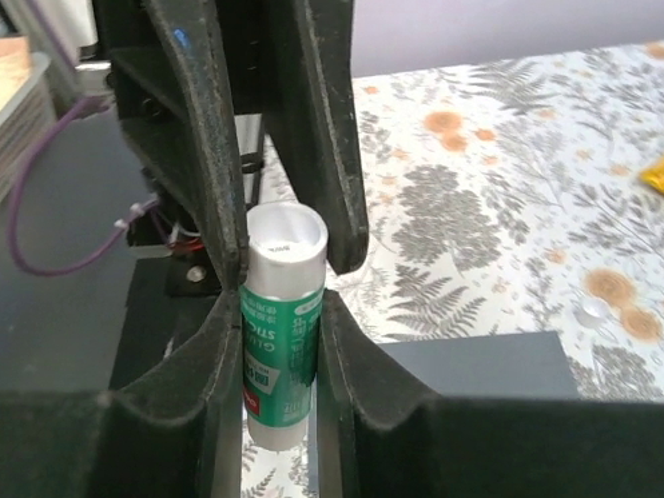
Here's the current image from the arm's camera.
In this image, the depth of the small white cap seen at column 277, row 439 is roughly 14 cm.
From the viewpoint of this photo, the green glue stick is 11 cm away.
